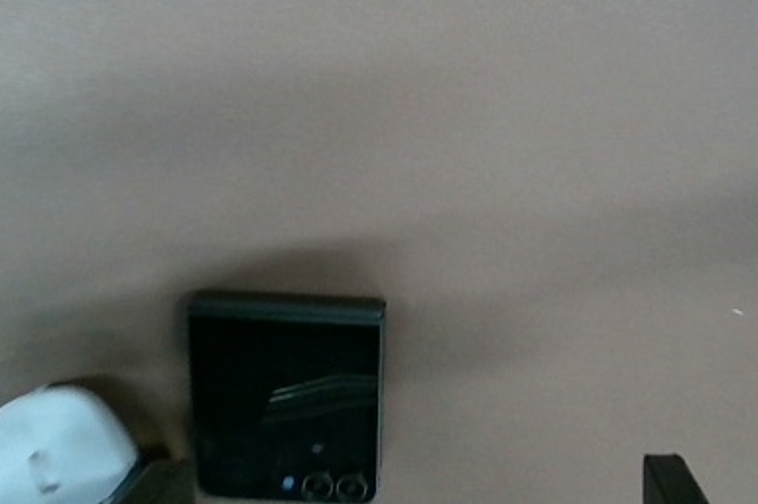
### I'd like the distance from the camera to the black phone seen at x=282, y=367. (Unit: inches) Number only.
10.9

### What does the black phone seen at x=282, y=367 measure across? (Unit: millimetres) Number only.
70

